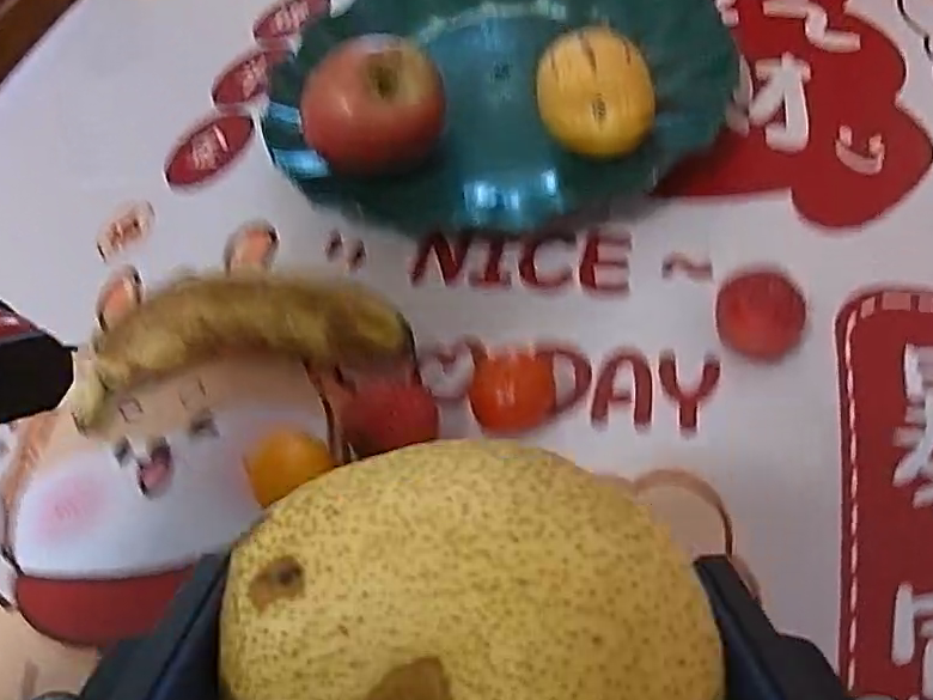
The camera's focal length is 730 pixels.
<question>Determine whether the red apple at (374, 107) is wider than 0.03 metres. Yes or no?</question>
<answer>Yes</answer>
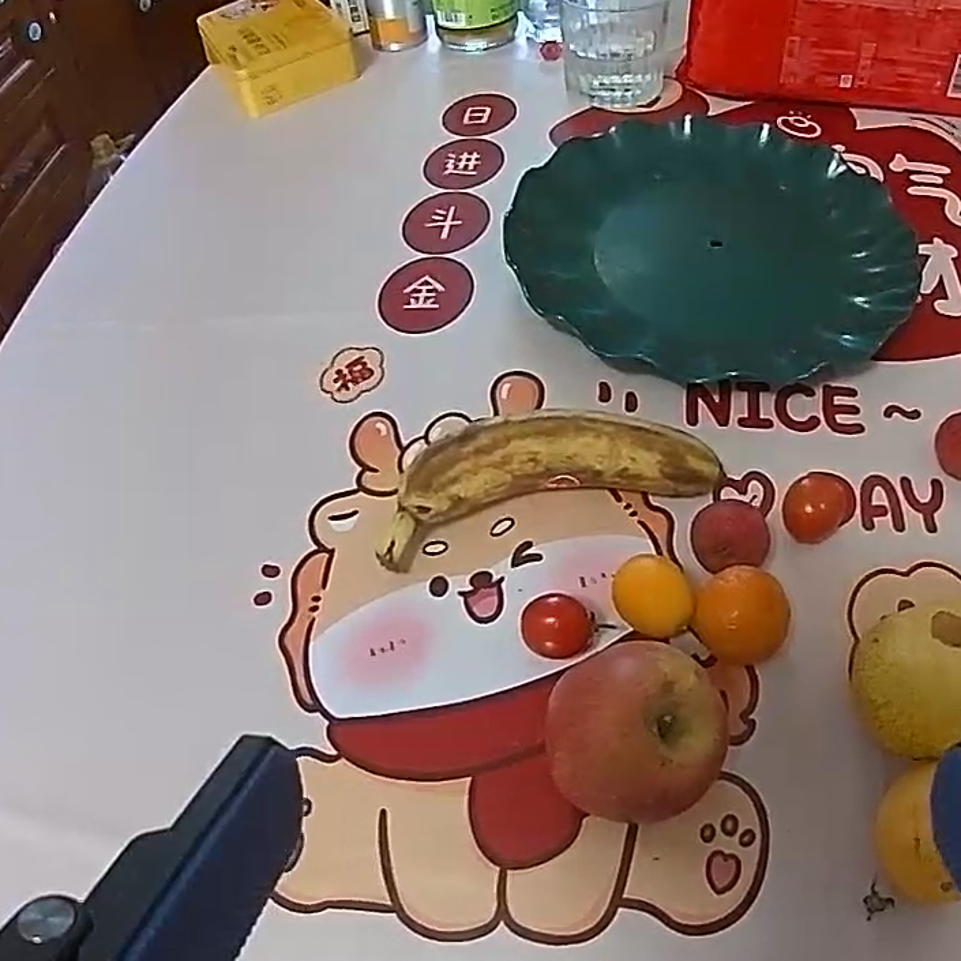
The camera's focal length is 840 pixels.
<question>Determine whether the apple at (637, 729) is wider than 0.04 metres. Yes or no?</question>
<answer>Yes</answer>
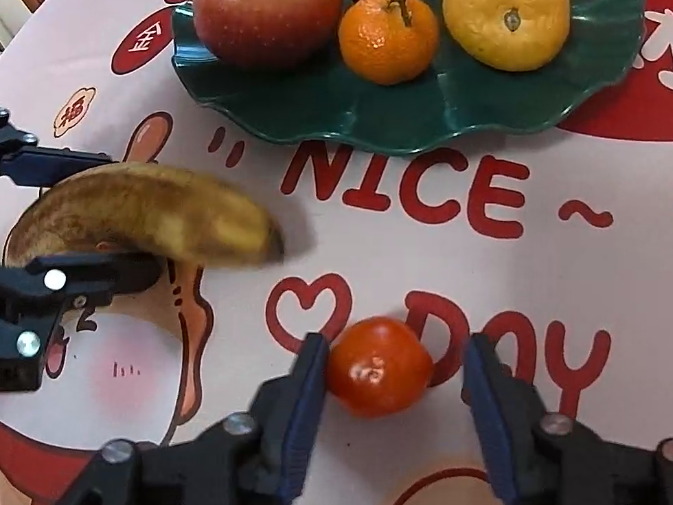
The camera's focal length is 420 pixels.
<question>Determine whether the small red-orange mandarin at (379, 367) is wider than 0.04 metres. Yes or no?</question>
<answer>No</answer>
